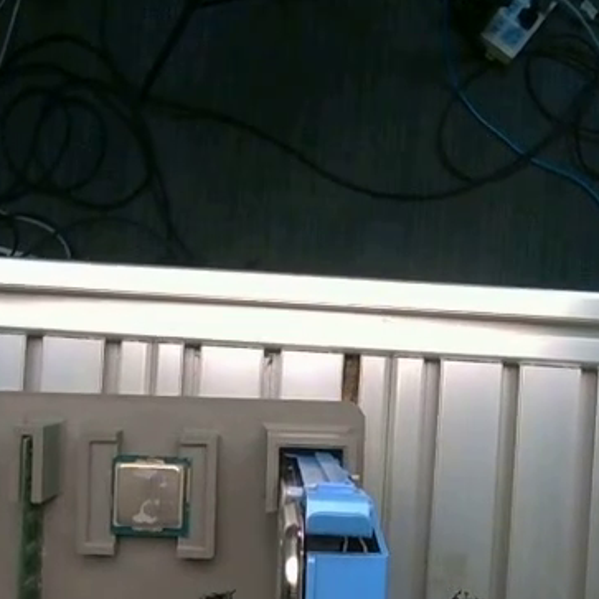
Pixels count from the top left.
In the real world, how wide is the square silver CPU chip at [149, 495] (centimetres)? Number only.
3.5

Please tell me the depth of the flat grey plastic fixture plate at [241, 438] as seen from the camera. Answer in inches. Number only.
12.5

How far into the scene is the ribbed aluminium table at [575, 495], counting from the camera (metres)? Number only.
0.325

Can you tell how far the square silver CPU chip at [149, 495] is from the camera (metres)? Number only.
0.304

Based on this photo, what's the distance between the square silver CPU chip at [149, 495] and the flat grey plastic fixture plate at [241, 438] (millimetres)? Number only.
51

